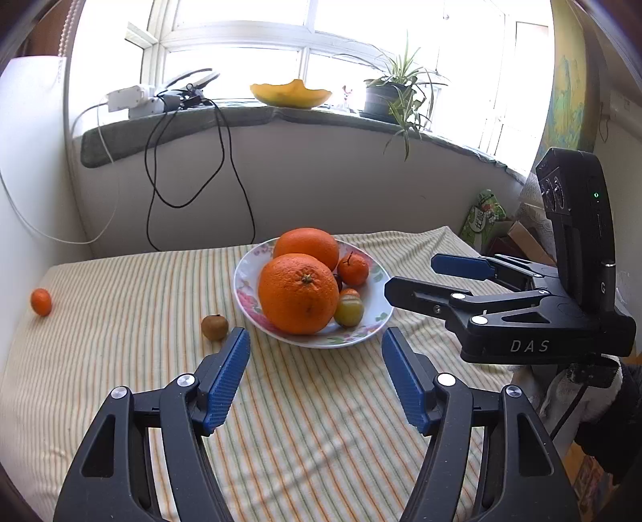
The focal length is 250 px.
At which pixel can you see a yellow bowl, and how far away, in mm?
[291,94], 394 mm

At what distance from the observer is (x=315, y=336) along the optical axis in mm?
218

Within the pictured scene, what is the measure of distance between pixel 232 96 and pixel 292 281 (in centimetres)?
114.3

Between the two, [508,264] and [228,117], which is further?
[228,117]

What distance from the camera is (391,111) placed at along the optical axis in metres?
0.43

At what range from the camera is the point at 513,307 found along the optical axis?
8.9 centimetres

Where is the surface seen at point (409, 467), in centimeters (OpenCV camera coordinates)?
(7.5, 16.1, 14.0)

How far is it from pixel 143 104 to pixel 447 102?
1663mm

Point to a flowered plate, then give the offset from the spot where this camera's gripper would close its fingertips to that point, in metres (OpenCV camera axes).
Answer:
(249,265), offset (-0.077, -0.037, 0.145)

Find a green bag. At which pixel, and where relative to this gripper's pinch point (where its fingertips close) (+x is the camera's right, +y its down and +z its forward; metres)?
[484,217], offset (0.584, -0.208, 0.574)

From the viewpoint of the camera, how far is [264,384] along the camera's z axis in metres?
0.20

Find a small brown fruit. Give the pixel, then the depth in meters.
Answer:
(215, 327), 0.213 meters

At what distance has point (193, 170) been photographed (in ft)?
1.36

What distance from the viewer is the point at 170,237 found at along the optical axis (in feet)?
1.57

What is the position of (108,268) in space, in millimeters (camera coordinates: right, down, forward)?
(-303, 2, 264)

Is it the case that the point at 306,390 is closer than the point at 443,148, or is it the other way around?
the point at 306,390

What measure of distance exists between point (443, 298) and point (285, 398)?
15.0cm

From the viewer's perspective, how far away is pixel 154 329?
0.701 ft

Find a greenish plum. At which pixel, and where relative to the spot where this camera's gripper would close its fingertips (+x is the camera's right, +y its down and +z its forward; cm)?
(348, 311), offset (3.0, 0.7, 9.8)

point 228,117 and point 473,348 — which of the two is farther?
point 228,117

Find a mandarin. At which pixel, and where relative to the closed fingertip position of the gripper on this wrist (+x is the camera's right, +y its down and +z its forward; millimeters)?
(353,268), offset (42, -34, 147)

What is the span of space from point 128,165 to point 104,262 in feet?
0.69

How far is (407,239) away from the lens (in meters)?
0.42
